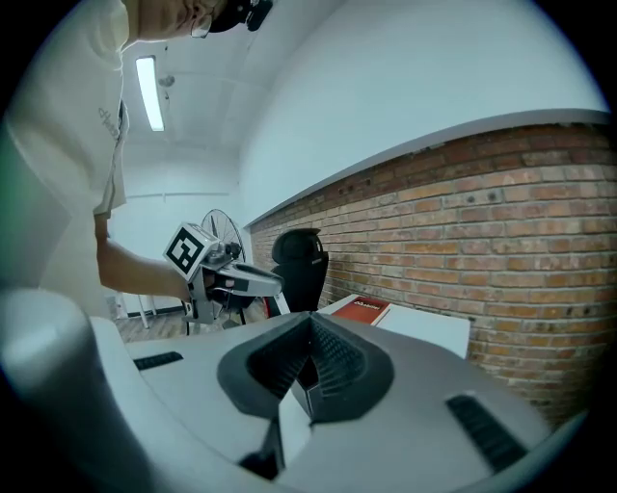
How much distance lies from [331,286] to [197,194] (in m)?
2.866

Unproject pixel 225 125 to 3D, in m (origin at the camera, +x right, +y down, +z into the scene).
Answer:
(-1.426, -2.032, 1.845)

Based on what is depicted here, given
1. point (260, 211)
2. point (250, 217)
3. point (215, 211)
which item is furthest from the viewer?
point (250, 217)

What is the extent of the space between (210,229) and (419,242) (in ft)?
4.946

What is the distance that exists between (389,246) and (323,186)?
0.548 meters

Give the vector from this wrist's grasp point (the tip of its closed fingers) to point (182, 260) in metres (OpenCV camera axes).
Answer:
(-0.178, -0.031, 0.066)

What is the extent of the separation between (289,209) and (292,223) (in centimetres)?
15.1

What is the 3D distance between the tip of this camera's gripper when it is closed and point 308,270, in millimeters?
604

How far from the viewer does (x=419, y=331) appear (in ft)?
1.270

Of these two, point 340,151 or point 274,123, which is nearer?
point 340,151

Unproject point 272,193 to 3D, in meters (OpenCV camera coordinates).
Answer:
(-0.361, -0.511, 1.350)

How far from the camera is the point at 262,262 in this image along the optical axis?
220.9cm

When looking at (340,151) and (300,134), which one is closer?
(340,151)

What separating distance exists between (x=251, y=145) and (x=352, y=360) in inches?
102.72

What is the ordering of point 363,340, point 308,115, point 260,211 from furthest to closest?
point 260,211 > point 308,115 > point 363,340

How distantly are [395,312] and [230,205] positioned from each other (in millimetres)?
3037

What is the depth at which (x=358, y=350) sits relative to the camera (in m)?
0.064

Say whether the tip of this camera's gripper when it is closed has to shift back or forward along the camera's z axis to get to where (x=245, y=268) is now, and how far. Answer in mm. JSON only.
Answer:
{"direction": "forward", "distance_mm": 155}

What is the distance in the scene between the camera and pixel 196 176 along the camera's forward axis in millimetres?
2212

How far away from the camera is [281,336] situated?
3.06 inches

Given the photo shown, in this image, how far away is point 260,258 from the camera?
226.3 centimetres

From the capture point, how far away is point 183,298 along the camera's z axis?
0.204 meters

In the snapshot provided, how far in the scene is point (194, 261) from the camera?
175 mm

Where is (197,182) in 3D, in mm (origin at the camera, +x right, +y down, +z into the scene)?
(-2124, -1195, 2232)

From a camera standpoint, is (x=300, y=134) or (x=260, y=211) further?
(x=260, y=211)

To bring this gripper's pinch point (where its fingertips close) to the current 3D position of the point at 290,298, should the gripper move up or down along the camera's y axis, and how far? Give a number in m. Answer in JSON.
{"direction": "down", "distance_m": 0.194}

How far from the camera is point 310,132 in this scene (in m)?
0.810
